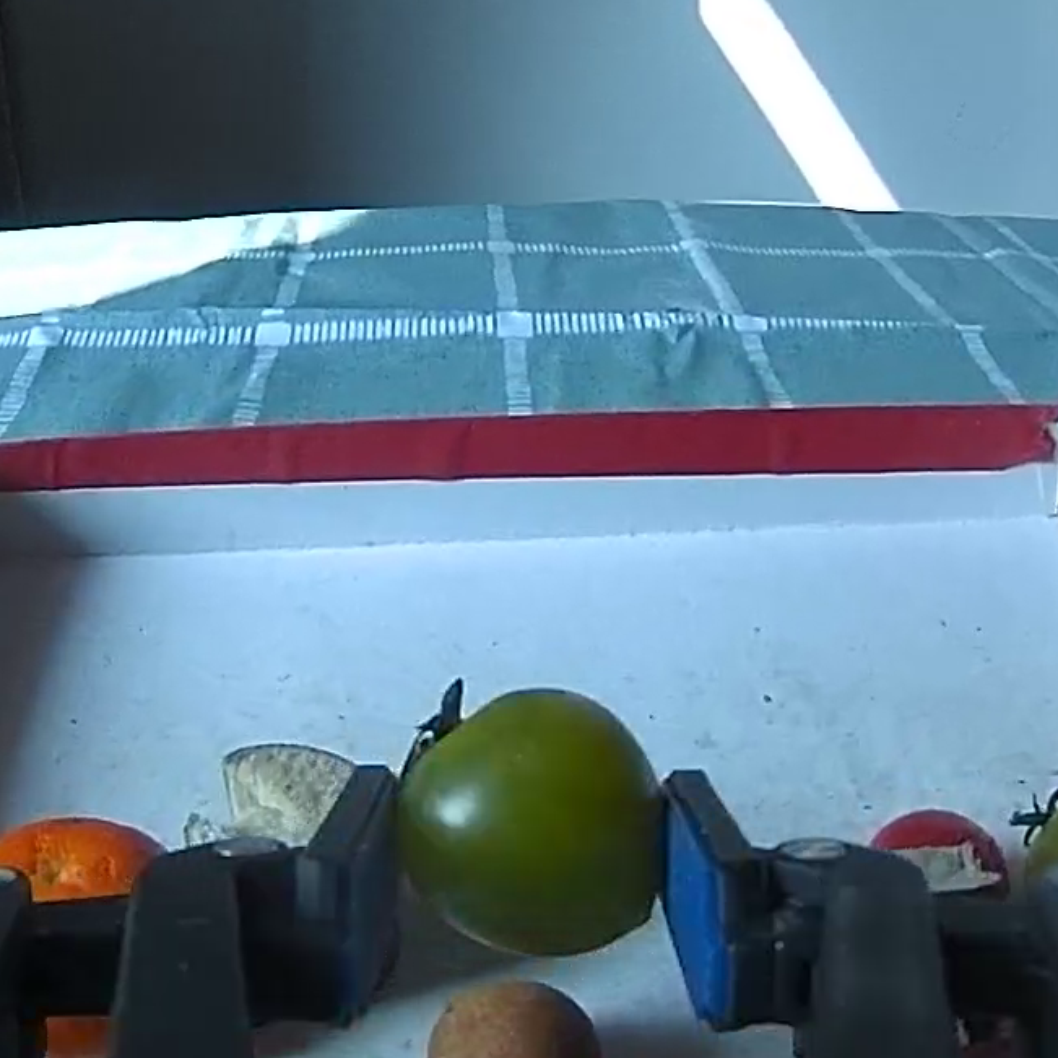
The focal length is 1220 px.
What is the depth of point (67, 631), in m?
0.28
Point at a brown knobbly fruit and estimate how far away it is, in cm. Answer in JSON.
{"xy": [501, 1037], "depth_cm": 16.5}
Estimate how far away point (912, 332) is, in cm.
45.4
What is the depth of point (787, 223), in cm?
58.4
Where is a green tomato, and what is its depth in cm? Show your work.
Position in the image: (529, 803)
Edges: (524, 953), (537, 690)
Apparent span = √((537 - 524)² + (953 - 690)²) = 263 px
True span ≈ 3.1 cm
Depth = focal length × true span / apparent span = 1220 × 3.1 / 263 = 14.4 cm
